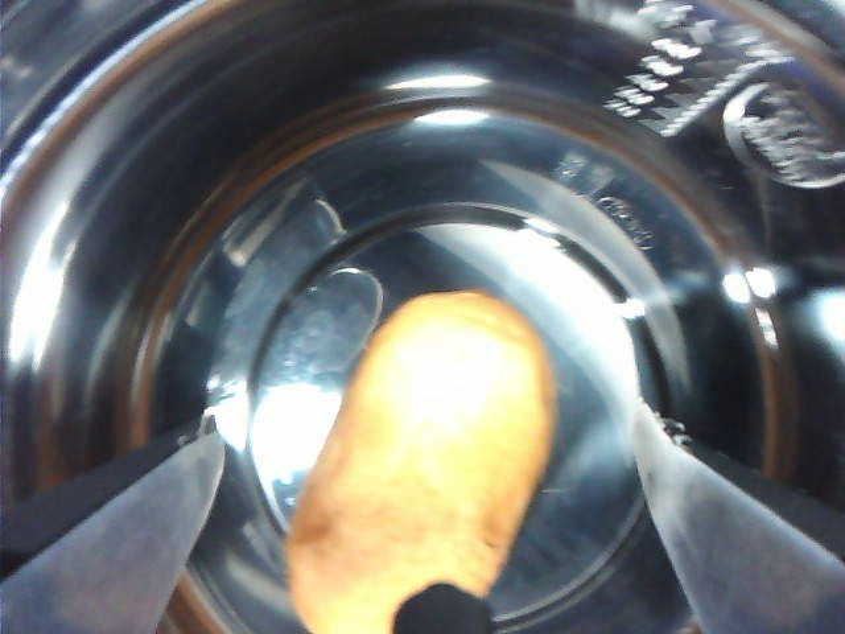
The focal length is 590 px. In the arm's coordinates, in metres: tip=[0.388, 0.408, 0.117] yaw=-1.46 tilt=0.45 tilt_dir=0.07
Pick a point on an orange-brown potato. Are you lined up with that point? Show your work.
Orange-brown potato: pixel (423, 449)
Going straight down, the gripper lands at: (432, 430)
Offset right in the picture ≈ -0.002 m
Offset up in the picture ≈ -0.004 m
Picture right, in the arm's axes = (cos(yaw), sin(yaw)) = (cos(-1.46), sin(-1.46)) = (0.111, -0.994)
Picture up, in the arm's axes = (-sin(yaw), cos(yaw)) = (0.994, 0.111)
Move = offset right × picture right + offset up × picture up = -0.002 × (0.111, -0.994) + (-0.004) × (0.994, 0.111) = (-0.004, 0.002) m
Target = tip + move = (0.388, 0.408) + (-0.004, 0.002) = (0.384, 0.410) m
Length of the move = √((-0.004)² + 0.002²) = 0.004 m
Lined up (within 0.02 m)? 0.004 < 0.02, so yes
